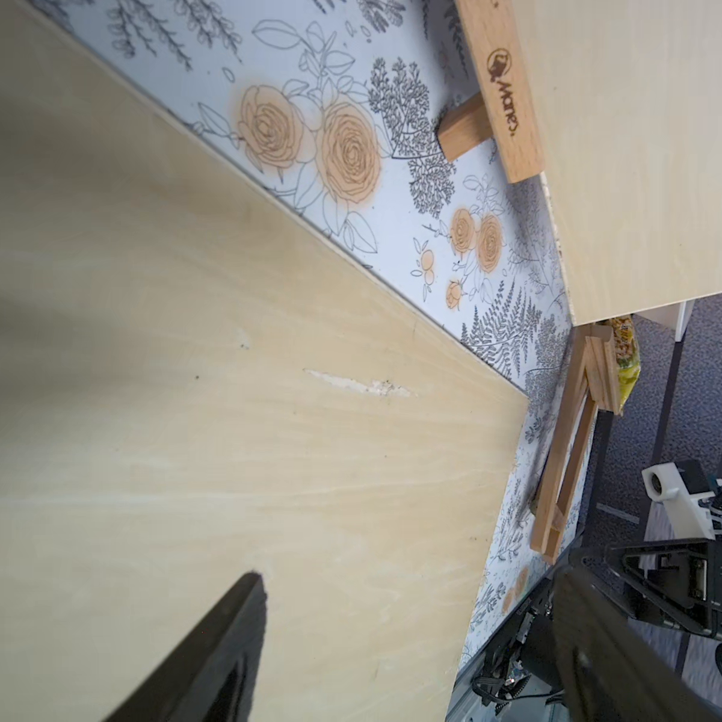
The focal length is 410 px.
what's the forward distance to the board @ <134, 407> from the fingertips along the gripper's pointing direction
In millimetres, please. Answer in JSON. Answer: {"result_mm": 43}
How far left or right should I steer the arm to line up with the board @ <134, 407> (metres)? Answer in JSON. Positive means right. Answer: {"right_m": -0.083}
